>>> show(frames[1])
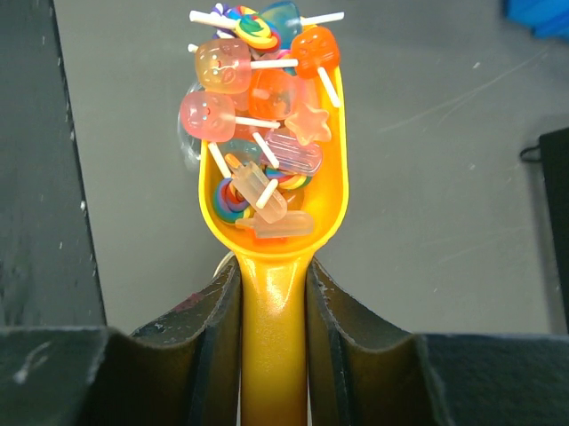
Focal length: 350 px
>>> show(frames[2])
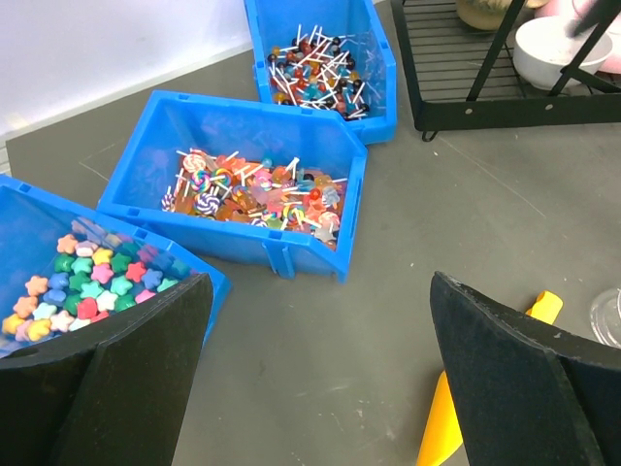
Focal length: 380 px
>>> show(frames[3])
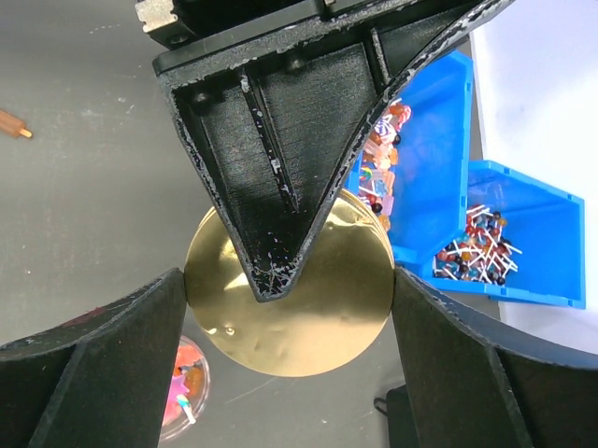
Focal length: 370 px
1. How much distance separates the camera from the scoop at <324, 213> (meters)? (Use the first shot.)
0.142
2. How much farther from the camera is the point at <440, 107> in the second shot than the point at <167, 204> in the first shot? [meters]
0.166
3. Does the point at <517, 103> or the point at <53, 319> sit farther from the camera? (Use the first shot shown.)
point at <517, 103>
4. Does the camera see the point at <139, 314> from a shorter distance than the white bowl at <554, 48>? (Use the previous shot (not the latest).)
Yes.
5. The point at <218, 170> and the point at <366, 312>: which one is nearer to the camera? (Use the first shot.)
point at <366, 312>
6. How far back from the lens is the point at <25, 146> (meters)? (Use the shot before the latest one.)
0.529
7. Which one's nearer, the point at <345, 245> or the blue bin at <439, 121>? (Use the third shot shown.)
point at <345, 245>
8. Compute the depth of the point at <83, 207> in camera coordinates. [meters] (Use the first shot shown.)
0.261
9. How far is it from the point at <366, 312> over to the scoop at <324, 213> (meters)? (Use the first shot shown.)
0.059
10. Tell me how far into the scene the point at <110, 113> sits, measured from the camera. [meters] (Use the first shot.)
0.270
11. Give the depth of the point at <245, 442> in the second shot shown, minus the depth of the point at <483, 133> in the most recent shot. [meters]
-0.248
